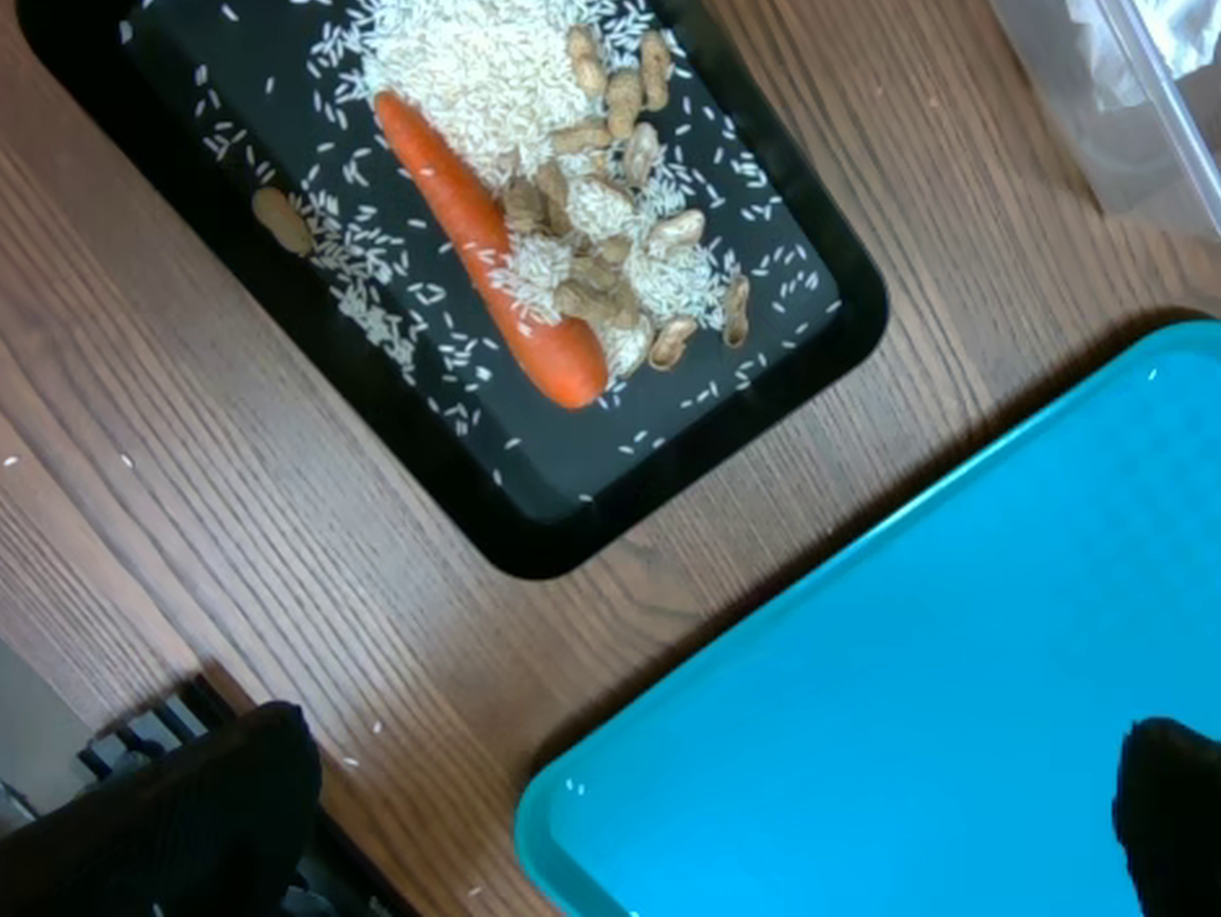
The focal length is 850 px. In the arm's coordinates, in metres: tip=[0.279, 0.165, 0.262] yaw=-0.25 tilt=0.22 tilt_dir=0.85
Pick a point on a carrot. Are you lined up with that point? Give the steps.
Carrot: at (557, 349)
Going straight down, the gripper lands at: (653, 368)
Error right in the image ≈ -0.038 m
Error up in the image ≈ 0.011 m
Image right, in the arm's axes = (cos(yaw), sin(yaw)) = (cos(-0.25), sin(-0.25)) = (0.969, -0.247)
Image up, in the arm's axes = (-sin(yaw), cos(yaw)) = (0.247, 0.969)
Move = error right * image right + error up * image up = -0.038 * (0.969, -0.247) + 0.011 * (0.247, 0.969) = (-0.034, 0.020) m
Target = tip + move = (0.279, 0.165) + (-0.034, 0.020) = (0.245, 0.185) m
Distance to move = sqrt((-0.034)^2 + 0.020^2) = 0.039 m
Lined up (within 0.02 m)? 0.039 >= 0.02, so no
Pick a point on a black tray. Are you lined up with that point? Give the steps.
Black tray: at (546, 476)
Going straight down, the gripper lands at: (653, 368)
Error right in the image ≈ -0.047 m
Error up in the image ≈ -0.048 m
Image right, in the arm's axes = (cos(yaw), sin(yaw)) = (cos(-0.25), sin(-0.25)) = (0.969, -0.247)
Image up, in the arm's axes = (-sin(yaw), cos(yaw)) = (0.247, 0.969)
Move = error right * image right + error up * image up = -0.047 * (0.969, -0.247) + (-0.048) * (0.247, 0.969) = (-0.057, -0.035) m
Target = tip + move = (0.279, 0.165) + (-0.057, -0.035) = (0.222, 0.130) m
Distance to move = sqrt((-0.057)^2 + (-0.035)^2) = 0.067 m
Lined up (within 0.02 m)? 0.067 >= 0.02, so no
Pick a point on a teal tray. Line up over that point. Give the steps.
Teal tray: at (858, 770)
Going straight down, the gripper lands at: (653, 368)
Error right in the image ≈ 0.099 m
Error up in the image ≈ -0.202 m
Image right, in the arm's axes = (cos(yaw), sin(yaw)) = (cos(-0.25), sin(-0.25)) = (0.969, -0.247)
Image up, in the arm's axes = (-sin(yaw), cos(yaw)) = (0.247, 0.969)
Move = error right * image right + error up * image up = 0.099 * (0.969, -0.247) + (-0.202) * (0.247, 0.969) = (0.046, -0.220) m
Target = tip + move = (0.279, 0.165) + (0.046, -0.220) = (0.325, -0.055) m
Distance to move = sqrt(0.046^2 + (-0.220)^2) = 0.225 m
Lined up to begin with (within 0.02 m)? 0.225 >= 0.02, so no
